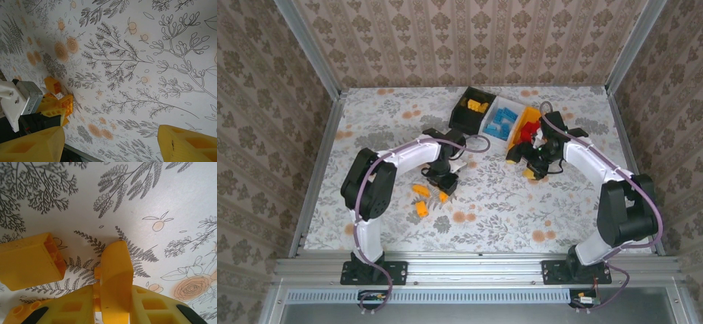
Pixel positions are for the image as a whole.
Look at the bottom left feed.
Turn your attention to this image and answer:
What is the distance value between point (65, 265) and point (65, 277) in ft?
0.054

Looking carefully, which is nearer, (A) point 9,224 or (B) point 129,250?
(A) point 9,224

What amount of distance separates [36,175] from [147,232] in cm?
7.8

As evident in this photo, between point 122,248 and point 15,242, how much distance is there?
0.070 meters

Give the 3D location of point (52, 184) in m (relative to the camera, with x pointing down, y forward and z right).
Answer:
(-0.034, 0.074, -0.032)

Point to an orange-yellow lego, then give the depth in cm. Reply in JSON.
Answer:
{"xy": [115, 270], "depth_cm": 7.2}

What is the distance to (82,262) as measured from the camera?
0.344 ft

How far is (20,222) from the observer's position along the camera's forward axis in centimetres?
8.3

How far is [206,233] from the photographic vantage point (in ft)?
0.338

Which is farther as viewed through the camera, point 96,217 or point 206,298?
point 206,298

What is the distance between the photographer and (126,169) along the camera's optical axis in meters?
0.074

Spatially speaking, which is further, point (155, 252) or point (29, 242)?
point (155, 252)

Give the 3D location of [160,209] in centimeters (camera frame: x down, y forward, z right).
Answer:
(-2.3, 8.9, 3.4)

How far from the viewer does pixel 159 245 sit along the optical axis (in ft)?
0.341

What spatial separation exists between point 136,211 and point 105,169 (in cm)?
3.2

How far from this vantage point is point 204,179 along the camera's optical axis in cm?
8.1

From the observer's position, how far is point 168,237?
101 mm

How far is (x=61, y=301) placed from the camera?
0.070 meters
